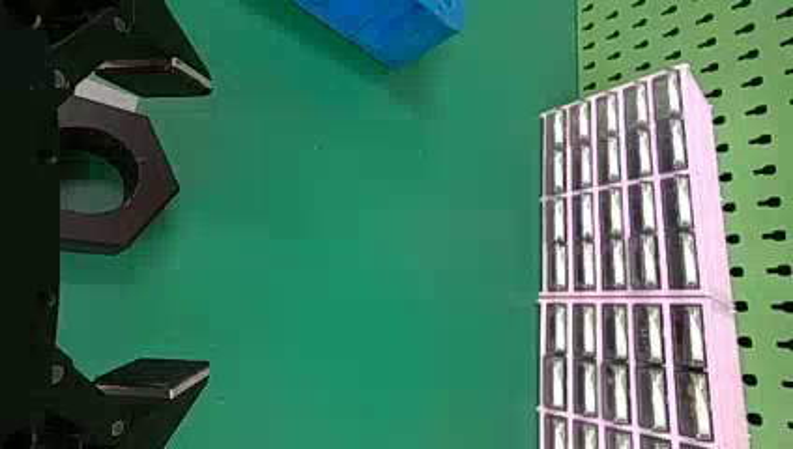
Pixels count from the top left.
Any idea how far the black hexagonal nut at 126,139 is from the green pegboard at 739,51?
Roughly 0.859 m in a straight line.
